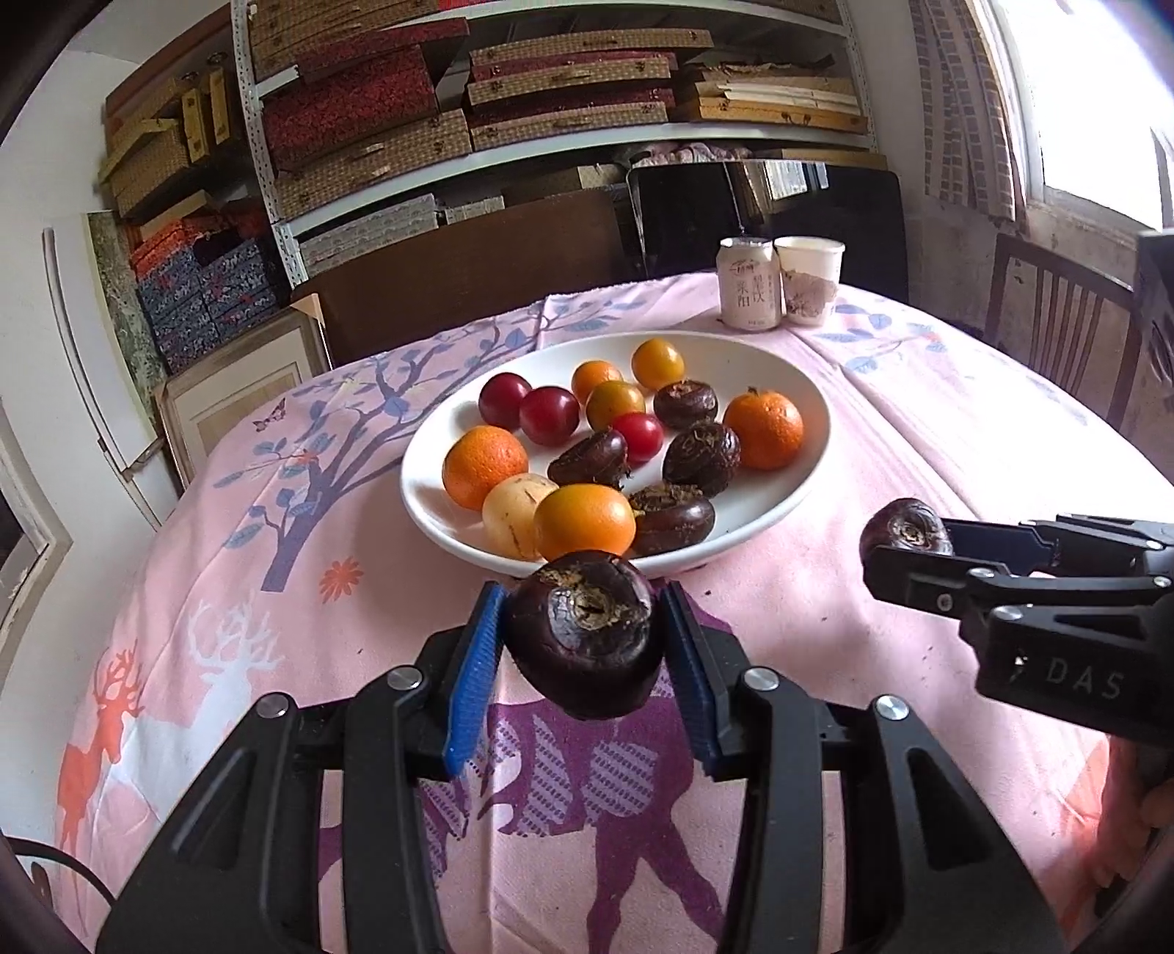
**Imagine looking back at the camera from the far side of the scene. Would the paper cup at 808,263 be on your right or left compared to the dark rough fruit at 577,624?**
Left

**Would the dark rough fruit at 577,624 need a longer hook than the paper cup to pull it in to the camera?**
No

**If I put my fingers on the left side of the paper cup, from the camera's view, are they between the paper cup and the dark rough fruit at 577,624?**
Yes

